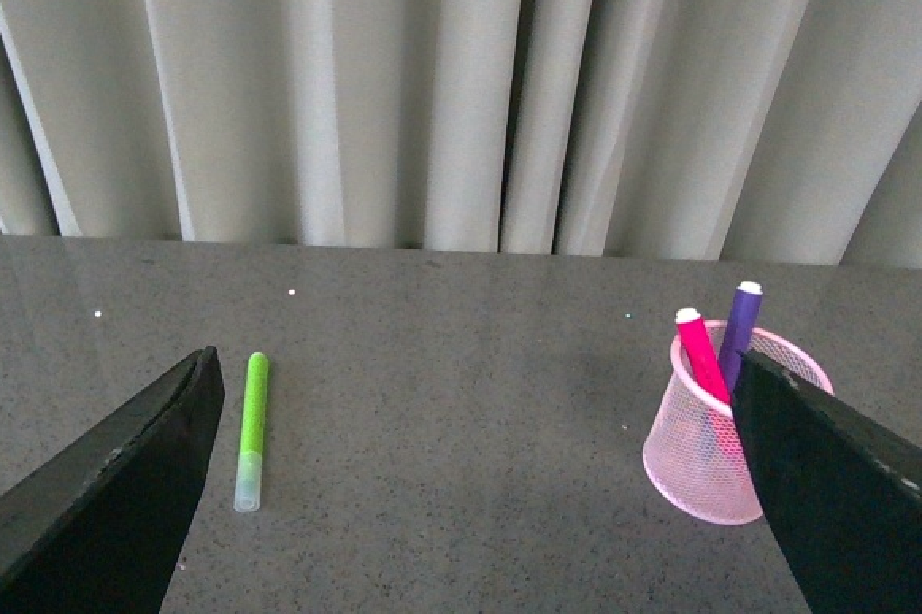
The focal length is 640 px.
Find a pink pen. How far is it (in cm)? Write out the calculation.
Pixel: (691, 327)
Opposite edges: (684, 308), (716, 397)
Size in the image = √((716 - 684)² + (397 - 308)²) = 95 px
Physical size ≈ 5.5 cm
Depth = focal length · physical size / size in the image = 640 · 5.5 / 95 = 37.1 cm
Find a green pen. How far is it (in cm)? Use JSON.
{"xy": [253, 414], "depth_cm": 44.3}
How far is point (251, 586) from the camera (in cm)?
34.8
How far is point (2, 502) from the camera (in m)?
0.066
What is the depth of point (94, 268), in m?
0.607
